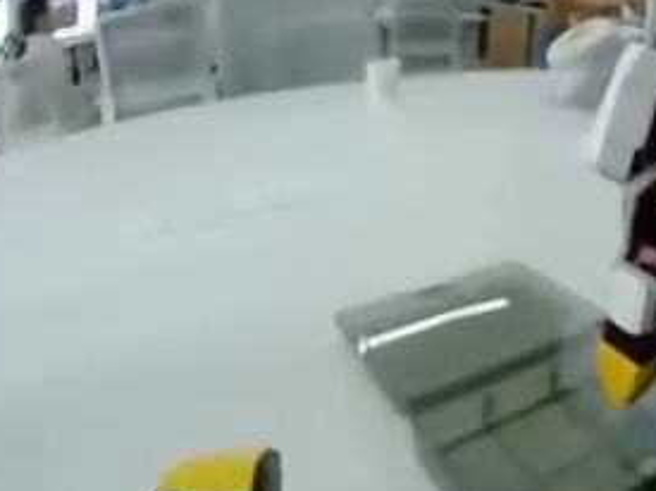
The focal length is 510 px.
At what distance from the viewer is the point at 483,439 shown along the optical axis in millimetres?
284

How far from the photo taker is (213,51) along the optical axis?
4.029 feet

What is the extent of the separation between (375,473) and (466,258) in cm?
24.9

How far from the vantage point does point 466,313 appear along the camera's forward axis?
36.7 cm

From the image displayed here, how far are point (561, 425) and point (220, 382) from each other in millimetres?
241

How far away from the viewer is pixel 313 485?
27.8 centimetres

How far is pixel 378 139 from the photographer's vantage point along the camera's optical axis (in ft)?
2.60

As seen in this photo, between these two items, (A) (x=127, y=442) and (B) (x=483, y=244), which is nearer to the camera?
(A) (x=127, y=442)

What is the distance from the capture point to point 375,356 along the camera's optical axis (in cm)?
33.3

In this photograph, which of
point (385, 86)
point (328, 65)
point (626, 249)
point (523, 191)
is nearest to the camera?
point (626, 249)

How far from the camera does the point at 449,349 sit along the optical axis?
32.9 centimetres

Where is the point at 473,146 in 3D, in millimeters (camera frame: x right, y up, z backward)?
(216, 151, -732)

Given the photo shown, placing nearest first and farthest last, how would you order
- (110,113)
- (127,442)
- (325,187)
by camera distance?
(127,442) → (325,187) → (110,113)

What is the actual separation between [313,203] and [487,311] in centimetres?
29.2

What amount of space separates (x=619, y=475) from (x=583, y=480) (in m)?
0.02

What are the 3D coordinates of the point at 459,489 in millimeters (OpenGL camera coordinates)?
(64, -137, -253)

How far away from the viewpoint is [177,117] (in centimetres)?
104.7

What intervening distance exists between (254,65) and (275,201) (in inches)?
29.88

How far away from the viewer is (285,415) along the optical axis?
0.33m

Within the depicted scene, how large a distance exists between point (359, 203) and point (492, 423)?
0.35m

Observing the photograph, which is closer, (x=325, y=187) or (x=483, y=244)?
(x=483, y=244)

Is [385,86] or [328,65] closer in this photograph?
[385,86]

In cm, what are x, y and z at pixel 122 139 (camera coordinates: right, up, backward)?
(-43.5, 20.1, -96.2)
